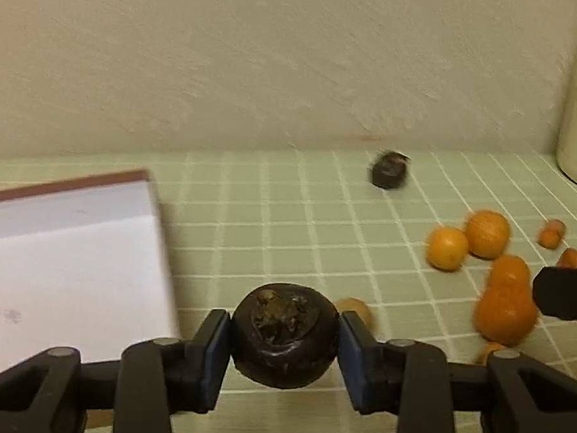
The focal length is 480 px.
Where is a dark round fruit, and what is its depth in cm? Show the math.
Pixel: (284, 327)
Edge pixels: (284, 283), (284, 388)
Apparent span = 388 - 283 = 105 px
True span: about 3.3 cm
Depth = focal length * true span / apparent span = 480 * 3.3 / 105 = 15.1 cm
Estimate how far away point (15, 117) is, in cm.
49.7
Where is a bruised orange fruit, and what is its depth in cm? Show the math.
Pixel: (446, 243)
Edge pixels: (442, 270), (450, 227)
Apparent span = sqrt((450 - 442)^2 + (270 - 227)^2) = 44 px
True span: about 3.2 cm
Depth = focal length * true span / apparent span = 480 * 3.2 / 44 = 34.9 cm
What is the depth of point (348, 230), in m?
0.40
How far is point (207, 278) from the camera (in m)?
0.34
